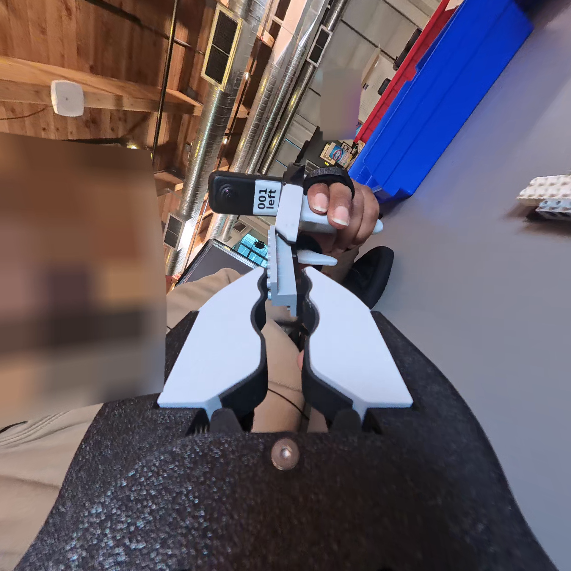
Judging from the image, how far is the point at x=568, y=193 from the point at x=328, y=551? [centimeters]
Approximately 20.4 cm
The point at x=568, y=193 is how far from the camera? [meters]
Approximately 0.135 m
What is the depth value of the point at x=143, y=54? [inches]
Approximately 108.7 in
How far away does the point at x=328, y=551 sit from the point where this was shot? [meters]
Approximately 0.038 m
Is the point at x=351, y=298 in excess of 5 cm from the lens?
Yes
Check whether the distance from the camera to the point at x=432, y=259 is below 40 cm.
Yes
